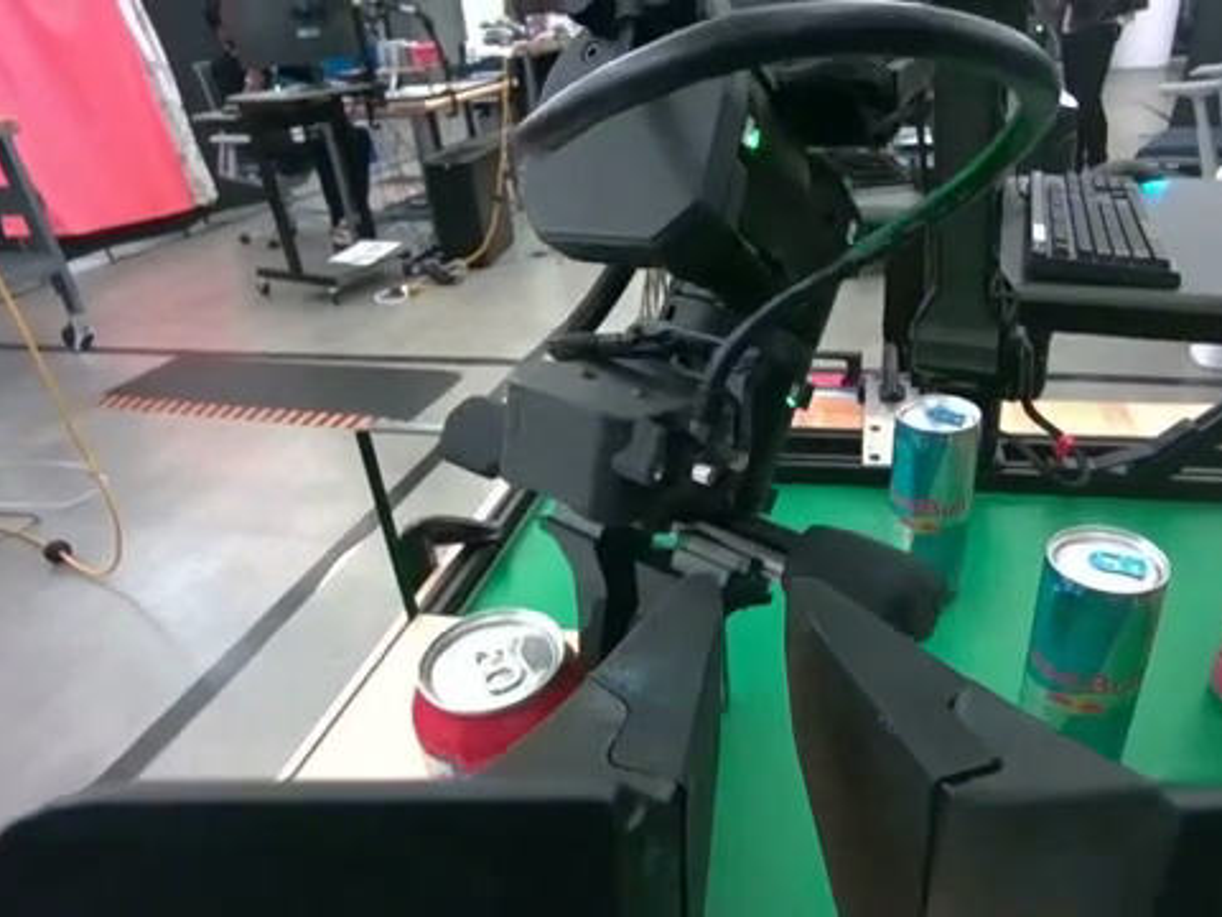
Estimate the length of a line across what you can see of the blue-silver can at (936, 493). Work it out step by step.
Real size: about 5.0 cm
Edges: (891, 490), (972, 497)
Size in the image = sqrt((972 - 891)^2 + (497 - 490)^2) = 81 px
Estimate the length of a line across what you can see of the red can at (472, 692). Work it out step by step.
Real size: about 6.1 cm
Edges: (419, 735), (557, 626)
Size in the image = sqrt((557 - 419)^2 + (735 - 626)^2) = 176 px
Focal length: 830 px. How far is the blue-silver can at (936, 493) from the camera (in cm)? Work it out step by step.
Distance = focal length * real size / size in the image = 830 * 5.0 / 81 = 51.2 cm
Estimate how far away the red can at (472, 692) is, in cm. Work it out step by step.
Distance = focal length * real size / size in the image = 830 * 6.1 / 176 = 28.8 cm
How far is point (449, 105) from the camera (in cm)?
424.5
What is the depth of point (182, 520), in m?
2.363
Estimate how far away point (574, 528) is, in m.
0.287
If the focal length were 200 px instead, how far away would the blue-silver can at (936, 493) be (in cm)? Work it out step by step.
Distance = focal length * real size / size in the image = 200 * 5.0 / 81 = 12.3 cm
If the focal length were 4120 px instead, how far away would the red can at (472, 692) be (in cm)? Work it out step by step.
Distance = focal length * real size / size in the image = 4120 * 6.1 / 176 = 142.8 cm
